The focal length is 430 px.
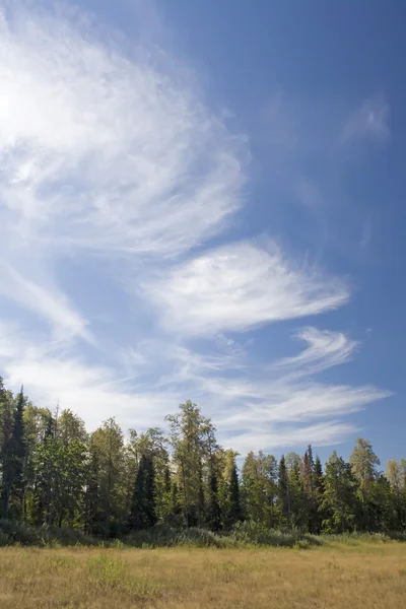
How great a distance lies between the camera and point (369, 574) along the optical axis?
22297 mm

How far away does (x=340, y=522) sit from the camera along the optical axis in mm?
61875

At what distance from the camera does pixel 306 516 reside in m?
70.0

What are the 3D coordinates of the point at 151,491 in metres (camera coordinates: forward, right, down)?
(51.62, -6.19, 22.60)

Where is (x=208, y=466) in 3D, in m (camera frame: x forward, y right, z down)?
(55.91, 0.73, 21.16)

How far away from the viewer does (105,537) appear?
150 ft

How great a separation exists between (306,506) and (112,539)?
38.9 m

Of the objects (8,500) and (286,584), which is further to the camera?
(8,500)

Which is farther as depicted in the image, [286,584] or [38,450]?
[38,450]

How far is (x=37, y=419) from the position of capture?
57188 mm

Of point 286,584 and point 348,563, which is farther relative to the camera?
point 348,563

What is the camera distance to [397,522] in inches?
2504

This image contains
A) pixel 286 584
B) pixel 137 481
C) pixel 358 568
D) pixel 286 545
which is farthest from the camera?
pixel 137 481

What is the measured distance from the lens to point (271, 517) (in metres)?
68.9

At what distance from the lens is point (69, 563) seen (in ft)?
67.8

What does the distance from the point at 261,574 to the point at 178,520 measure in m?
36.9

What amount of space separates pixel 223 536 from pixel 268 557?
1342cm

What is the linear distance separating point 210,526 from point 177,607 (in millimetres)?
45488

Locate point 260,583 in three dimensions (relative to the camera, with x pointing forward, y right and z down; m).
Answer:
(18.75, 2.51, 12.21)

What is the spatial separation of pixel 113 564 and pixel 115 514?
34875mm

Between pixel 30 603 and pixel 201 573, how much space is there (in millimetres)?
10244

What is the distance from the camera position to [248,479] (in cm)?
7294

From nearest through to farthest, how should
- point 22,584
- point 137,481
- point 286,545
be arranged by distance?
point 22,584 → point 286,545 → point 137,481
